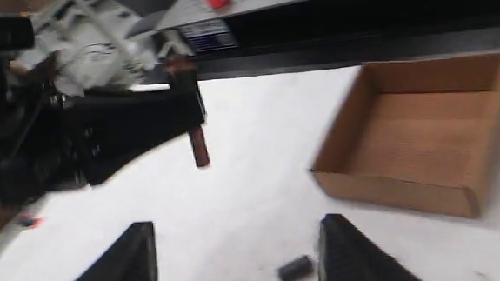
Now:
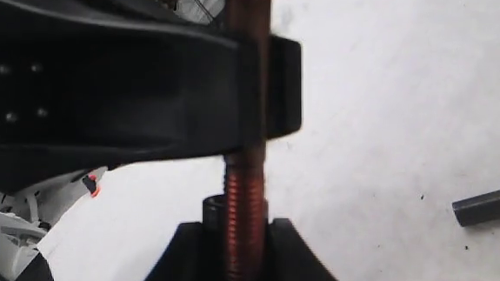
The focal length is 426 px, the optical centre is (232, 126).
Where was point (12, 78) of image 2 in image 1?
moved
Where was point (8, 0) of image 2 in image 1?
moved
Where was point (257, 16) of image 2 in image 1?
moved
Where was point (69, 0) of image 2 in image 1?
moved
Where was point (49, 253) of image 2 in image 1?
out of view
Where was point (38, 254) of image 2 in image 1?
out of view
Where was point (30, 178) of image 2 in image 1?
on the gripper
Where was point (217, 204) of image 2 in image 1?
on the gripper
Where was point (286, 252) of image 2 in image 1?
on the gripper
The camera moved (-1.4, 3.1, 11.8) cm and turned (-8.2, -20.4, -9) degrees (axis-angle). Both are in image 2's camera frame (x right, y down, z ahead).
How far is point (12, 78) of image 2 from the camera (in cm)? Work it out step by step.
In image 1: it moved, so can't triangulate
Depth ~ 11.3 cm
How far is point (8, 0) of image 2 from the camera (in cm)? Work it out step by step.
In image 1: it moved, so can't triangulate
Depth ~ 10.8 cm
